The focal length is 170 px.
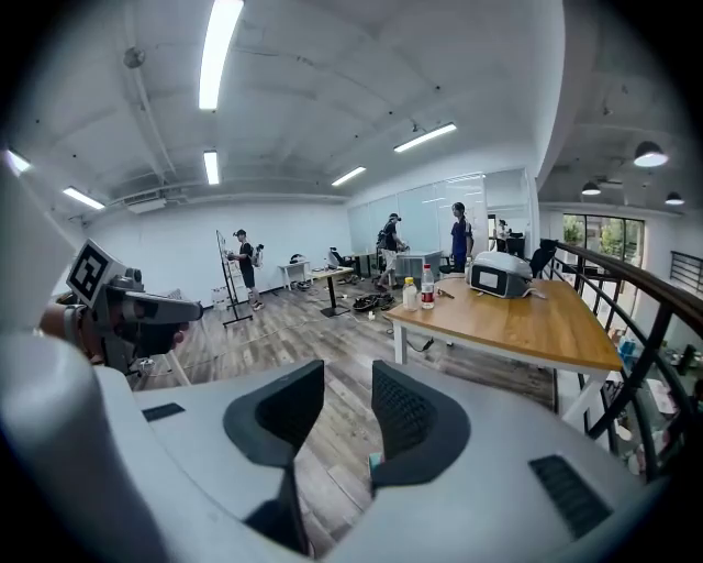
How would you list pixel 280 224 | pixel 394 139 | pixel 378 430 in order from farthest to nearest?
1. pixel 280 224
2. pixel 394 139
3. pixel 378 430

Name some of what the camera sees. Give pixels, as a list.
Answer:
- dustpan (377, 459)

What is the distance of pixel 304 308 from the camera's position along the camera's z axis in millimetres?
3223

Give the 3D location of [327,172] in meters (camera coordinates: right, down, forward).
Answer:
(-0.737, -3.526, 4.879)

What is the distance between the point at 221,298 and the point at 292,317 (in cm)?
239.6

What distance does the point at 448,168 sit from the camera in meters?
3.052

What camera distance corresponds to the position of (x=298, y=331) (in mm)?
2329

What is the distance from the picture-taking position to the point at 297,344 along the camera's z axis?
78.27 inches

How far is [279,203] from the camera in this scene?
4.688 meters

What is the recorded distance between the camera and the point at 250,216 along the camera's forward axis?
13.914 ft

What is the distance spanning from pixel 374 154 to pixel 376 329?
4629 millimetres

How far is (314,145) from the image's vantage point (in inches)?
139.10

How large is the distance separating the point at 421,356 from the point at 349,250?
5.194 m

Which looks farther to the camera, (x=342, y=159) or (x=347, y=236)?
(x=347, y=236)

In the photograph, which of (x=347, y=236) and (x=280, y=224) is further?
(x=347, y=236)

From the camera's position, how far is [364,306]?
2.734 meters

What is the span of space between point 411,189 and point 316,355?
14.282 feet

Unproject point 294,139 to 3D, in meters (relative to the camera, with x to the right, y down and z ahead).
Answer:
(-1.217, -3.089, 2.917)
